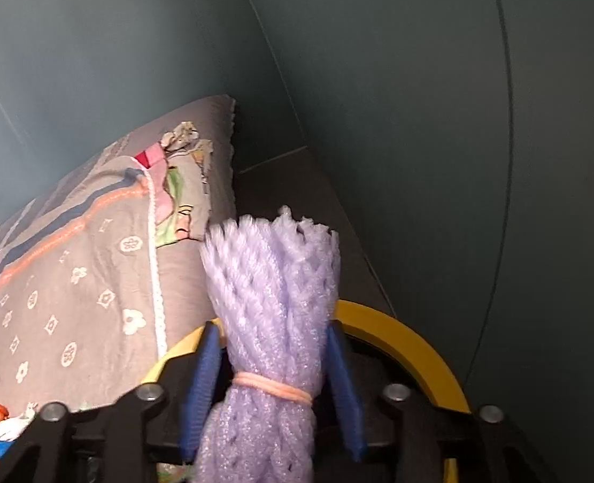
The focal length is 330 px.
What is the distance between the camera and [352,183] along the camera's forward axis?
878 millimetres

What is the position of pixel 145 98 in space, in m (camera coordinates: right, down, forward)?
(-0.751, -0.725, 1.417)

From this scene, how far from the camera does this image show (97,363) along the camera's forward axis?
38.5 cm

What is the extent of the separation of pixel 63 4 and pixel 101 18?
25.3 centimetres

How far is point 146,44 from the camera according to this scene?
1.248m

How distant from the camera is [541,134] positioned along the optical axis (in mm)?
142

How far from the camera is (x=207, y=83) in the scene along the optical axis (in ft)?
4.743

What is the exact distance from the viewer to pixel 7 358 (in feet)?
1.524

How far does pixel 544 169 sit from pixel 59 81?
1907mm

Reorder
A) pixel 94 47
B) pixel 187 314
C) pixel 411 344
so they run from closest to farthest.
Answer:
pixel 411 344
pixel 187 314
pixel 94 47

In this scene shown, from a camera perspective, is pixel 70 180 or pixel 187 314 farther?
pixel 70 180

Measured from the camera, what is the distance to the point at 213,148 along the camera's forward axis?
94.4cm

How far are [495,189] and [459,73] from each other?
3.61 inches

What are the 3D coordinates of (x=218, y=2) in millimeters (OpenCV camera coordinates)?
(-341, -1114, 1200)

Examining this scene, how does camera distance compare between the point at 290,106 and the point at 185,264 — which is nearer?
the point at 185,264

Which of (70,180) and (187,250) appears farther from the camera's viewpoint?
(70,180)

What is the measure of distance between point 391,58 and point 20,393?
762 mm

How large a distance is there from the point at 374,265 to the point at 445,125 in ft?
2.394

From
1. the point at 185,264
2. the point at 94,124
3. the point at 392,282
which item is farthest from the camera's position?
the point at 94,124

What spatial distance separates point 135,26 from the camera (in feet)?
3.868

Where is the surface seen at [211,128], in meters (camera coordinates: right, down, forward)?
(-0.298, -0.406, 1.098)

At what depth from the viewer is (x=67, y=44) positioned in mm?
1118

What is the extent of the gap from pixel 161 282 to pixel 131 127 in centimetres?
137.3
